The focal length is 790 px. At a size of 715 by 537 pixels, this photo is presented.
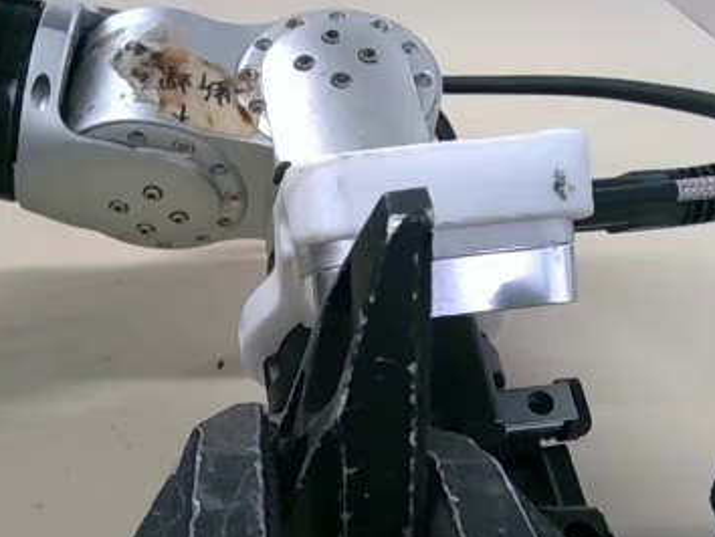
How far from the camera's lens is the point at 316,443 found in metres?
0.074

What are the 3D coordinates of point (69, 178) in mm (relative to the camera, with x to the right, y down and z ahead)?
(-75, -24, 205)

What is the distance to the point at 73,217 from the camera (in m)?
0.214

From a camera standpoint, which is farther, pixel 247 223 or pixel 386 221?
pixel 247 223

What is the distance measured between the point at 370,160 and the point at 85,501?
0.133 meters

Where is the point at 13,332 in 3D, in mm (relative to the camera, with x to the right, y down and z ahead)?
(-114, 21, 255)

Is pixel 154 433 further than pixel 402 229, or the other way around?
pixel 154 433

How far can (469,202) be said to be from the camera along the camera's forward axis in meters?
0.122

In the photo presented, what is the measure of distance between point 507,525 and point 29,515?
16.8 cm

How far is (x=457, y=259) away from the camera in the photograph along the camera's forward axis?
123mm

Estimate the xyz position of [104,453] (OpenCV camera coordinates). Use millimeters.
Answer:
(-71, 52, 217)

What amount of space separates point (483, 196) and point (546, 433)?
0.056m

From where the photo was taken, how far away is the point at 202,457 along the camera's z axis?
7.3 cm

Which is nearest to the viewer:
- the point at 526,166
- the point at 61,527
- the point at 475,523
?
the point at 475,523

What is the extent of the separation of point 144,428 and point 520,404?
0.384 ft

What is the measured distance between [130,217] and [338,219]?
0.110 m

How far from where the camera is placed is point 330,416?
0.073m

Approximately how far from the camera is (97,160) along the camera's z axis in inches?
7.97

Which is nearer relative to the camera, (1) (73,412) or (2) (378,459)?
(2) (378,459)

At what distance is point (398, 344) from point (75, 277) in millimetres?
233

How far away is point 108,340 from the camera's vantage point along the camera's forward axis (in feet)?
0.832

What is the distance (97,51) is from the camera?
205 millimetres

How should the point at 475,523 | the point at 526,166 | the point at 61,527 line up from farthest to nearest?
the point at 61,527
the point at 526,166
the point at 475,523
